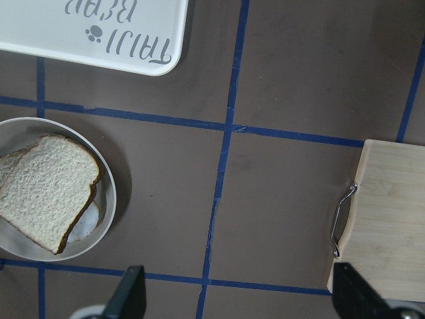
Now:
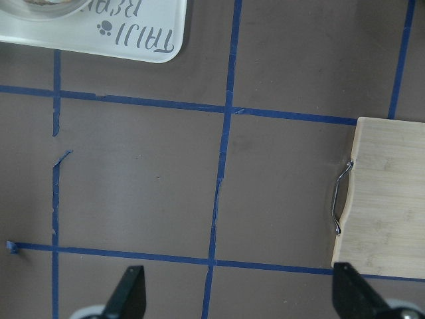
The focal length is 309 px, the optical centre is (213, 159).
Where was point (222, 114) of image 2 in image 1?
[222, 132]
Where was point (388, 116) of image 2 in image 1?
[396, 139]
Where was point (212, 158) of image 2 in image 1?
[209, 177]
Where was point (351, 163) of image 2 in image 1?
[355, 188]
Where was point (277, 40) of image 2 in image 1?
[284, 54]
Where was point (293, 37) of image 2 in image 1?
[302, 52]
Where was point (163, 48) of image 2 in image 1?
[159, 58]
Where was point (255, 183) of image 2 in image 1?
[254, 204]
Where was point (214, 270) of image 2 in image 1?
[208, 289]
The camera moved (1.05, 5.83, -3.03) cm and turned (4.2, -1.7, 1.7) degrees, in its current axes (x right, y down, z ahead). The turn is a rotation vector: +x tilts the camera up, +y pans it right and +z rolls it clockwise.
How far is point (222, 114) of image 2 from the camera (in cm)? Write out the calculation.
Same point in image 1: (222, 132)
Lens distortion: small
Without the rotation = (222, 132) rotated by (-4.2, 1.7, -1.7) degrees = (231, 154)
Shift in y = 154 − 114 = 40 px
Pixels from centre = 154 − 159 = -5 px
Depth = (focal length × move down − pixels from centre × move ahead) / shift = (309 × 5.83 − (-5) × (-3.03)) / 40 = (1801.47 − 15.15) / 40 = 1786.32 / 40 = 44.7 cm
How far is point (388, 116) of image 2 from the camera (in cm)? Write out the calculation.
Same point in image 1: (396, 139)
Lens distortion: small
Without the rotation = (396, 139) rotated by (-4.2, 1.7, -1.7) degrees = (408, 156)
Shift in y = 156 − 116 = 40 px
Pixels from centre = 156 − 159 = -3 px
Depth = (focal length × move down − pixels from centre × move ahead) / shift = (309 × 5.83 − (-3) × (-3.03)) / 40 = (1801.47 − 9.09) / 40 = 1792.38 / 40 = 44.8 cm
